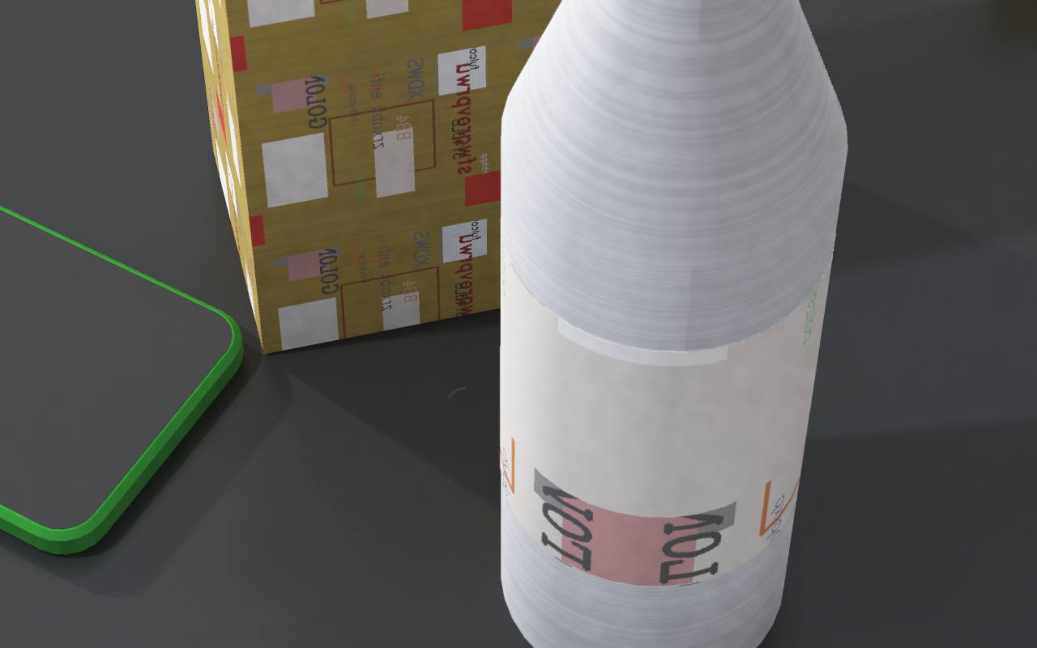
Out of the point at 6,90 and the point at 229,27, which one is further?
the point at 6,90

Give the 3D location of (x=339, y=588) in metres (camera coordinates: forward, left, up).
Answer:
(0.590, 0.038, -0.056)

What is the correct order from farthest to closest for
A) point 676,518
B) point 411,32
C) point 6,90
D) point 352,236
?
point 6,90 → point 352,236 → point 411,32 → point 676,518

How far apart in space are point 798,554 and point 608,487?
0.090 meters

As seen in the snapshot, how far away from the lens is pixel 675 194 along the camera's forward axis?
0.459 meters

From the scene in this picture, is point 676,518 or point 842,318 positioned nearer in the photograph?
point 676,518

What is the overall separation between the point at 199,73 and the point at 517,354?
0.648 ft

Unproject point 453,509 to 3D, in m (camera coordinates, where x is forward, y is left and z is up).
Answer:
(0.603, 0.014, -0.040)

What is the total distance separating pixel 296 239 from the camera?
60.0cm

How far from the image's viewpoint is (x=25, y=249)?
0.636 meters

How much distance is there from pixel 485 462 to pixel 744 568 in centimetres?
8.2

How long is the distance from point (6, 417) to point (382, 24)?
0.127 meters

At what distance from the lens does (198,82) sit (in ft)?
2.230

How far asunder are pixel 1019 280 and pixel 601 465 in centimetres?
16.6

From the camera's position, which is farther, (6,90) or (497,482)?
(6,90)

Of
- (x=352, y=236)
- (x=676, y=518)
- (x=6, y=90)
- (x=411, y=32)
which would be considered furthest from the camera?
(x=6, y=90)

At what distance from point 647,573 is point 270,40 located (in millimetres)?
128

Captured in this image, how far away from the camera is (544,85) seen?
0.467 meters

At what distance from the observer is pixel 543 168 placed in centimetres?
46.9

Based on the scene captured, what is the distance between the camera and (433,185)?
0.597m

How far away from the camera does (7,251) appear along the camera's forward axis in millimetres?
636

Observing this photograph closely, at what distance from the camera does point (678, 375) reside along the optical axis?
49.0 cm

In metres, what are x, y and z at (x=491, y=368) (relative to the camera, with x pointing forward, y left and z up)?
(0.626, 0.006, -0.010)
